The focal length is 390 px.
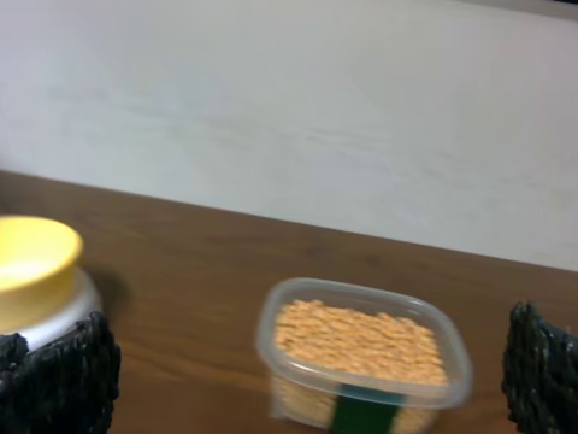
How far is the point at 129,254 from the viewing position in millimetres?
493

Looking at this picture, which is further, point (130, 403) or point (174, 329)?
point (174, 329)

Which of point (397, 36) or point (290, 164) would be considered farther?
point (290, 164)

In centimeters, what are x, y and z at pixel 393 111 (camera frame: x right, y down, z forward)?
(15.4, -15.5, 56.9)

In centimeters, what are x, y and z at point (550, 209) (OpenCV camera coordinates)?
(41.8, -1.3, 60.4)

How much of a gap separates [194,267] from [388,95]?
360 mm

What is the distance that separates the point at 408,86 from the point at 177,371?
47.0 centimetres

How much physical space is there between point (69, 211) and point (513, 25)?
67.7 centimetres

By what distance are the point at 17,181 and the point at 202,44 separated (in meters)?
0.386

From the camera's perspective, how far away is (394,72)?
549mm

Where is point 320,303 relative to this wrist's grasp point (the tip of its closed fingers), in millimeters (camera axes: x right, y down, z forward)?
(26, 43, 258)

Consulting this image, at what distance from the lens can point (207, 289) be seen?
44.7 cm

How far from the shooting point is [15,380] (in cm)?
6.9

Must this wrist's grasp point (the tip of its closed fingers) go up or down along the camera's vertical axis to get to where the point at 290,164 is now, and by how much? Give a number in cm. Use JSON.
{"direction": "up", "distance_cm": 11.6}

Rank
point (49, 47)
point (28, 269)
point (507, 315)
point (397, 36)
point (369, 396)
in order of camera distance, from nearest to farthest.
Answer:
point (369, 396)
point (28, 269)
point (507, 315)
point (397, 36)
point (49, 47)

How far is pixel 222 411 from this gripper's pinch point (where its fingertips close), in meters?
0.247

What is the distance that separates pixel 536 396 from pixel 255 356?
311 millimetres

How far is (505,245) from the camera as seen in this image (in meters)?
0.632

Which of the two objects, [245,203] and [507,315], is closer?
[507,315]

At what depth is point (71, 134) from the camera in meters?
0.619

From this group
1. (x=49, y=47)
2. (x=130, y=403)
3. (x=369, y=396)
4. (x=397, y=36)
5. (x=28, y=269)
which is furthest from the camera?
(x=49, y=47)

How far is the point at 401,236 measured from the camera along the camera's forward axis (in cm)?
64.0

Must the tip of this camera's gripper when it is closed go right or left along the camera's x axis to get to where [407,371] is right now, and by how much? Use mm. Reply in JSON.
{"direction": "right", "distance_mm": 90}

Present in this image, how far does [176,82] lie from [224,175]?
153 mm

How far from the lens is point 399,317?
13.89 inches

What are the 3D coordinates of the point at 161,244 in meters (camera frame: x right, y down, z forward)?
(-0.169, 0.036, 0.527)

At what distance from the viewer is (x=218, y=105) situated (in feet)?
1.916
